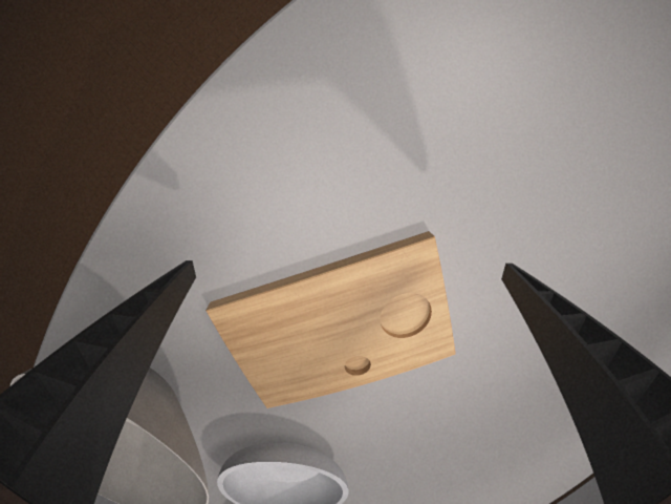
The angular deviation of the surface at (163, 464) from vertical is 32 deg.
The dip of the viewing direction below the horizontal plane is 68 deg.
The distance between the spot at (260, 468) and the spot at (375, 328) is 15.8 centimeters.
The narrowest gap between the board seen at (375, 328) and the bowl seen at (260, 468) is 3.1 centimeters.
